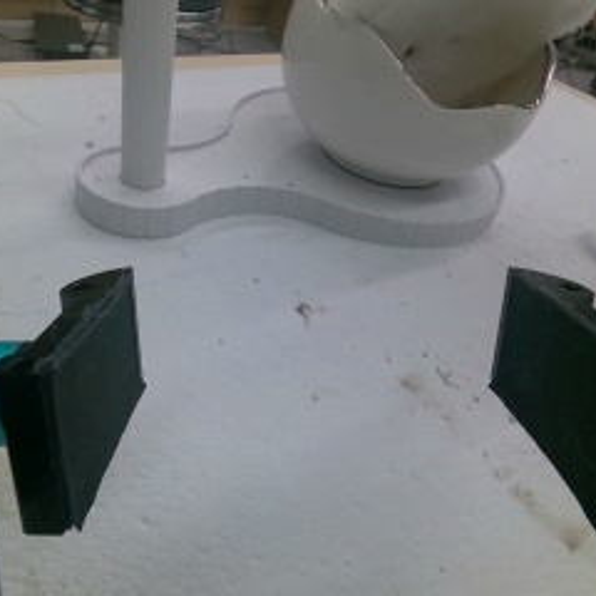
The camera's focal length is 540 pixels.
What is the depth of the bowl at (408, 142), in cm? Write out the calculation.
Real size ≈ 12.1 cm
Edges: (284, 78), (527, 126)
Size in the image = √((527 − 284)² + (126 − 78)²) = 248 px
Depth = focal length × real size / size in the image = 540 × 12.1 / 248 = 26.3 cm
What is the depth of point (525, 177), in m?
0.38
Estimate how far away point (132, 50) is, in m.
0.21
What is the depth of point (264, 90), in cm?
36.2
